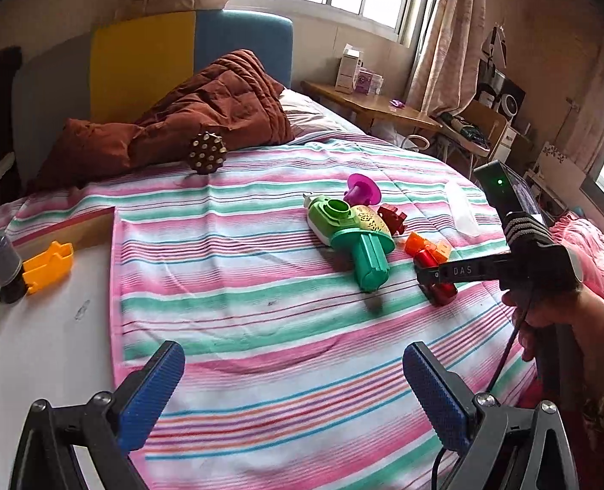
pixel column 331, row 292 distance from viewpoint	25 centimeters
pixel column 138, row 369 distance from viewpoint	15 centimeters
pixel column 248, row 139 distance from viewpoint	44 centimeters
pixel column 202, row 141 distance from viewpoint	34 centimeters
